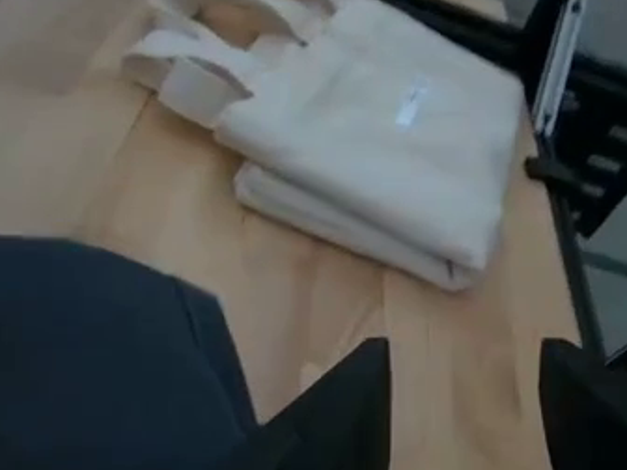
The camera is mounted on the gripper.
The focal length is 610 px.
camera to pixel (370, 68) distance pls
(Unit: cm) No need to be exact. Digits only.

50

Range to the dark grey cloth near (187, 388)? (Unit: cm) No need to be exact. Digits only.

18

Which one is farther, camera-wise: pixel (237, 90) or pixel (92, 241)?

pixel (237, 90)

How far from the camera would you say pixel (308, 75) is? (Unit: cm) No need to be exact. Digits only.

46

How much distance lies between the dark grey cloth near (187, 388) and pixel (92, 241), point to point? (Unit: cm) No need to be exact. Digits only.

21

